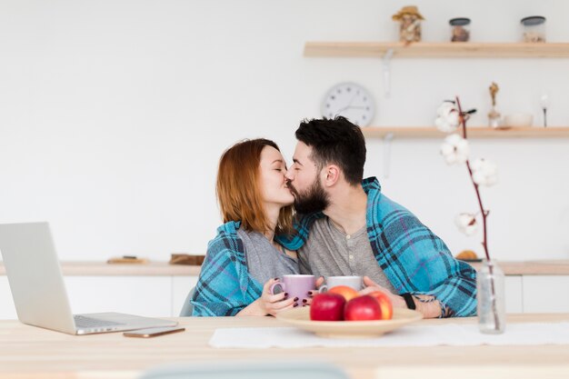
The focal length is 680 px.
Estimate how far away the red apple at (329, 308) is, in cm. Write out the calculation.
Edge pixels: (309, 307), (344, 307)
Physical span ≈ 7.2 cm
Span in pixels = 344 − 309 = 35 px
Distance from the camera = focal length × physical span / span in pixels = 680 × 7.2 / 35 = 139.9 cm
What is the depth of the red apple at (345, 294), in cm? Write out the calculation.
Edge pixels: (327, 290), (358, 294)
Physical span ≈ 6.7 cm
Span in pixels = √((358 − 327)² + (294 − 290)²) = 31 px
Distance from the camera = focal length × physical span / span in pixels = 680 × 6.7 / 31 = 147.0 cm
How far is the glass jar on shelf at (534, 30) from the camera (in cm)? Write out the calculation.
Edge pixels: (533, 15), (533, 42)
Physical span ≈ 13.8 cm
Span in pixels = 42 − 15 = 27 px
Distance from the camera = focal length × physical span / span in pixels = 680 × 13.8 / 27 = 347.6 cm
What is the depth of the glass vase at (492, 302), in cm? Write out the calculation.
Edge pixels: (489, 261), (492, 333)
Physical span ≈ 14.8 cm
Span in pixels = √((492 − 489)² + (333 − 261)²) = 72 px
Distance from the camera = focal length × physical span / span in pixels = 680 × 14.8 / 72 = 139.8 cm
